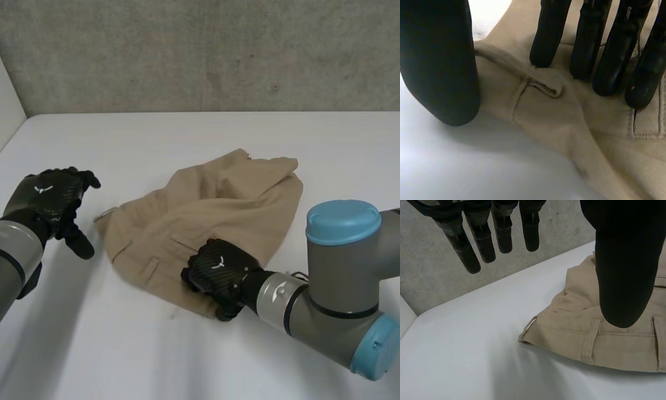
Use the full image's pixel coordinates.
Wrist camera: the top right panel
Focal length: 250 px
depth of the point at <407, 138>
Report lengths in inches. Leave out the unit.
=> 9
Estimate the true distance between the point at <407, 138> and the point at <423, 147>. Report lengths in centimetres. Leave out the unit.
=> 2
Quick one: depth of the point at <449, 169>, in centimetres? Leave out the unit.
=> 23
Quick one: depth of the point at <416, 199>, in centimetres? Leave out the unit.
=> 21
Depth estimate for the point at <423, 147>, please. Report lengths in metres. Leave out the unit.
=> 0.24
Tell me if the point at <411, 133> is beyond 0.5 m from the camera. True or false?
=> False.
